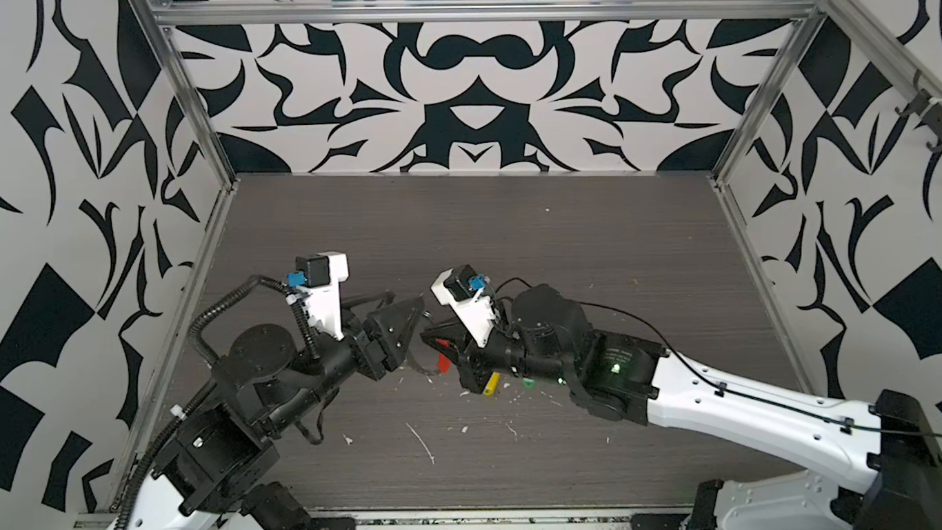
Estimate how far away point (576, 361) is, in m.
0.527
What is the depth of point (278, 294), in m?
0.530
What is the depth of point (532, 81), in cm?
109.3
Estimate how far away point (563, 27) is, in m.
0.999
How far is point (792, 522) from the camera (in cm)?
53.9
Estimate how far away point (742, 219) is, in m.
1.209
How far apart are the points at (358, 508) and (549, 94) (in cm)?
85.8
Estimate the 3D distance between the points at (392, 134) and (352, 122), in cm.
9.2
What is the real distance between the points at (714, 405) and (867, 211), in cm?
59.9
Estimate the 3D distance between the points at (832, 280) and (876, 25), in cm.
42.3
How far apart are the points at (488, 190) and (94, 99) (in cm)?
77.0
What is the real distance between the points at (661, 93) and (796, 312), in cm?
51.6
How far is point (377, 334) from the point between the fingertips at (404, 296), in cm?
7.5
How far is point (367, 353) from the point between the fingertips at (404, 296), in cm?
10.6
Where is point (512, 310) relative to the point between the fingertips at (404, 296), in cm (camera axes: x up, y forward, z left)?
-0.1, -10.3, -12.0
